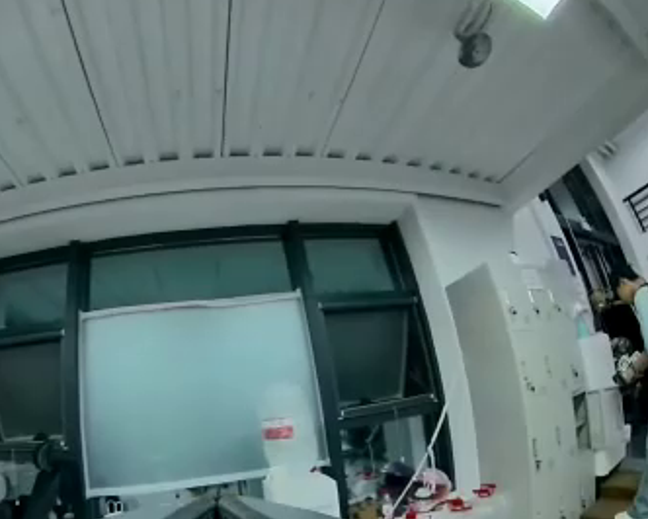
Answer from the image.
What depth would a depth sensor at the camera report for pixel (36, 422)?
115 centimeters
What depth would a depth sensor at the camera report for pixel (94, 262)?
184 centimeters
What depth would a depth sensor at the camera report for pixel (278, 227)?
242 centimeters
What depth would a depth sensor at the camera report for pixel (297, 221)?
244 centimeters
